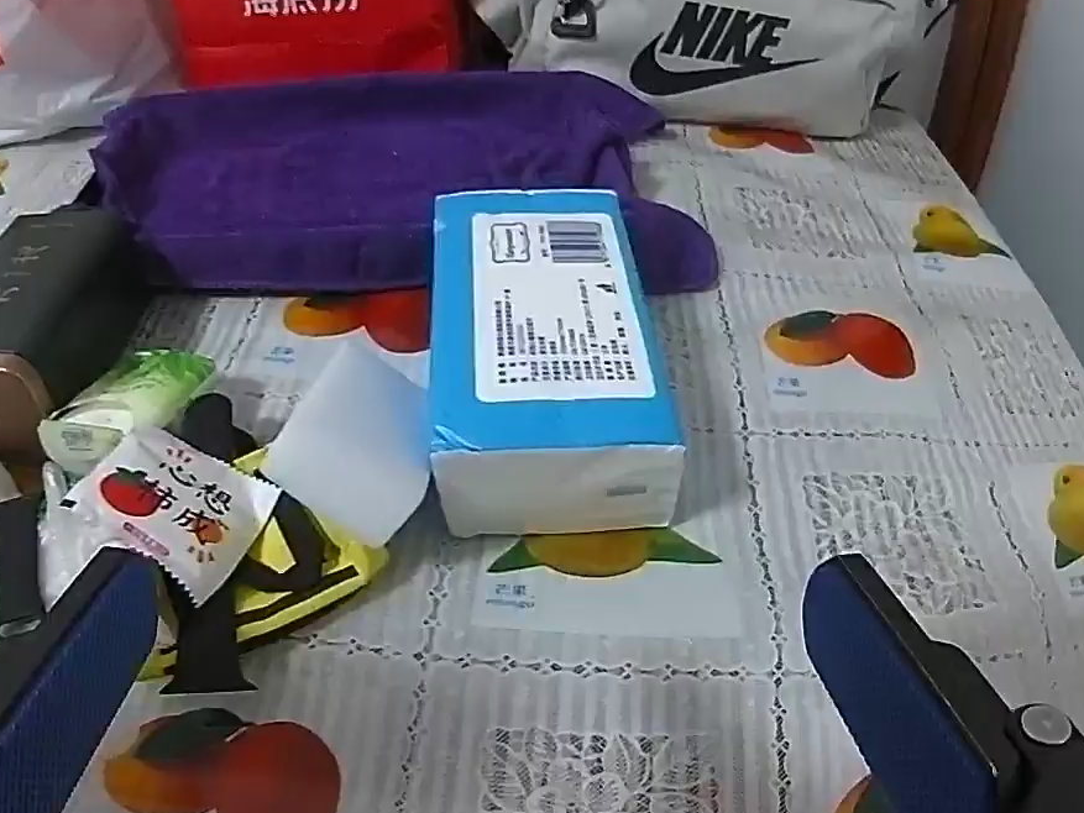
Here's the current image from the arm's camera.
Input: If the blue tissue pack and the snack packet at (x=165, y=505) were swept rightward together in the camera's view, which of the snack packet at (x=165, y=505) or the blue tissue pack would be at the back, liable to be bumped from behind?
Output: The snack packet.
Input: Listing them right to left as the camera sees them, which should I name first, the snack packet at (x=165, y=505) or the blue tissue pack?
Output: The blue tissue pack.
Input: Scanning this photo from bottom to top, which of the snack packet at (x=165, y=505) or the blue tissue pack do you reach last?
Output: The blue tissue pack.
Input: If you crop this photo a little at a time from the top edge, which of the snack packet at (x=165, y=505) or the blue tissue pack gets cut off first?
Output: The blue tissue pack.
